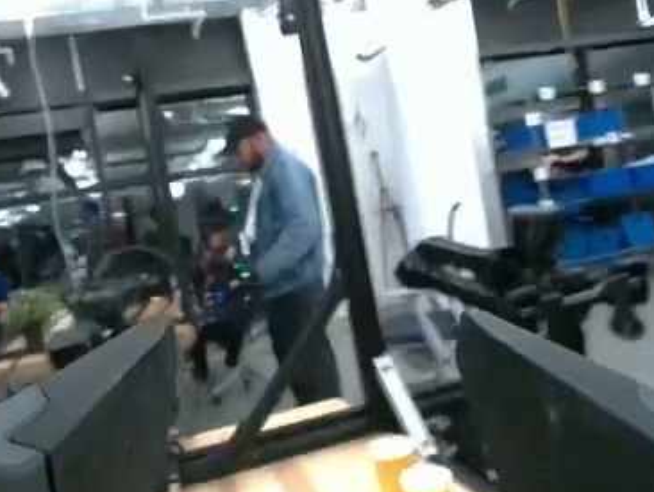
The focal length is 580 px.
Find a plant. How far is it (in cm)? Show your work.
Location: (36, 305)
Endpoints: (21, 335), (44, 288)
Span in the image = √((44 - 21)² + (335 - 288)²) = 52 px
Real span ≈ 19.5 cm
Distance = focal length × real span / span in the image = 580 × 19.5 / 52 = 217.5 cm
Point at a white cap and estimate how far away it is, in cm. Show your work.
Location: (426, 480)
Endpoints: (401, 480), (452, 480)
Span in the image = 452 - 401 = 51 px
Real span ≈ 4.9 cm
Distance = focal length × real span / span in the image = 580 × 4.9 / 51 = 55.7 cm
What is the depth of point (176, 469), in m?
0.784
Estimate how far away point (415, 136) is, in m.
3.818
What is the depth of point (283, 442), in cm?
83.1
